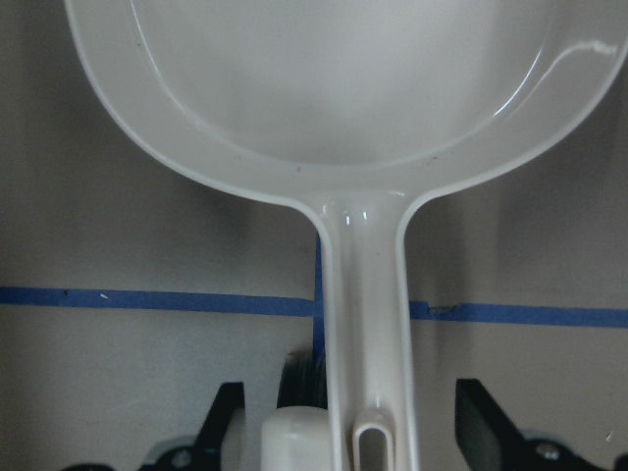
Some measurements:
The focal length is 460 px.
Need depth of the spot at pixel (173, 206) from the camera. (Unit: centimeters)
23.6 cm.
How far from the camera would you say the spot at pixel (50, 160) is? (Unit: centimeters)
23.6 cm.
Which is nearer to the camera, would you say: the spot at pixel (80, 344) or the spot at pixel (510, 127)?
The spot at pixel (510, 127).
From where this photo was taken, how far away is the spot at pixel (314, 103)? (Unit: centimeters)
22.3 cm.
